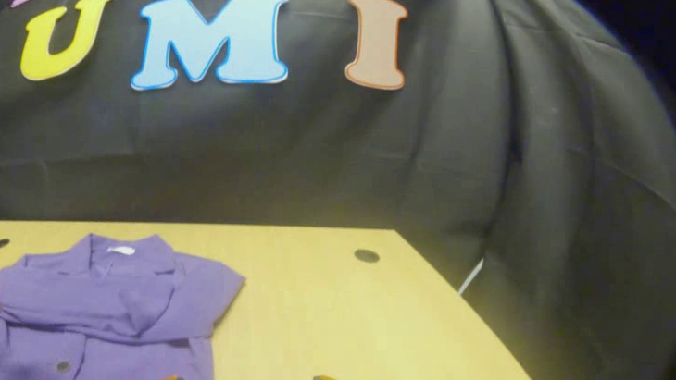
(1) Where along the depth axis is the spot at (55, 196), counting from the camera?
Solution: 50.0 cm
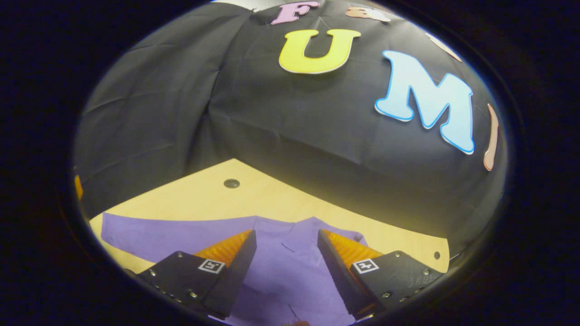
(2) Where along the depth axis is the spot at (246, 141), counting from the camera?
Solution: 59.4 cm
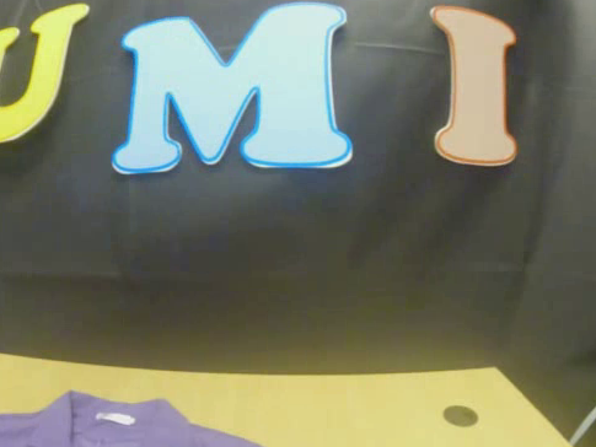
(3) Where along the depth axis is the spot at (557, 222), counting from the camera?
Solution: 54.5 cm
